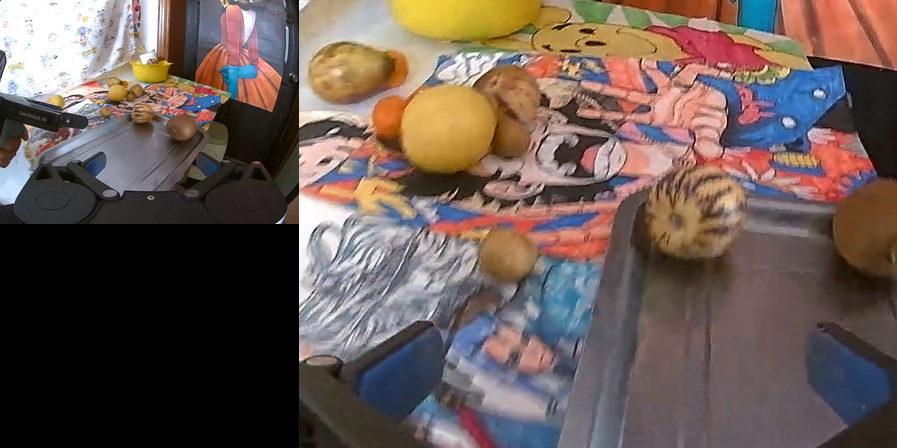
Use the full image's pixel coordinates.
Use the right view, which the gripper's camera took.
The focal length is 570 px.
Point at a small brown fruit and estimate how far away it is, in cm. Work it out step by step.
Location: (507, 255)
Opposite edges: (479, 249), (535, 265)
Span in the image = sqrt((535 - 479)^2 + (265 - 249)^2) = 58 px
Real span ≈ 2.8 cm
Distance = focal length * real span / span in the image = 570 * 2.8 / 58 = 27.5 cm
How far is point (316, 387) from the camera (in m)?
0.08
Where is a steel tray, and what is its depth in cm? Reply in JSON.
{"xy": [772, 347], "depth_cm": 24.8}
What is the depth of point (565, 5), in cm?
70.0
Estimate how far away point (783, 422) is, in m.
0.21
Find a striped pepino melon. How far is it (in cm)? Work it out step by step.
Location: (696, 213)
Opposite edges: (643, 211), (746, 215)
Span in the image = sqrt((746 - 643)^2 + (215 - 211)^2) = 103 px
Real span ≈ 5.3 cm
Distance = focal length * real span / span in the image = 570 * 5.3 / 103 = 29.3 cm
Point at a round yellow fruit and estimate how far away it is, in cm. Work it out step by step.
Location: (446, 128)
Opposite edges: (448, 85), (448, 174)
Span in the image = 174 - 85 = 89 px
Real span ≈ 5.5 cm
Distance = focal length * real span / span in the image = 570 * 5.5 / 89 = 35.2 cm
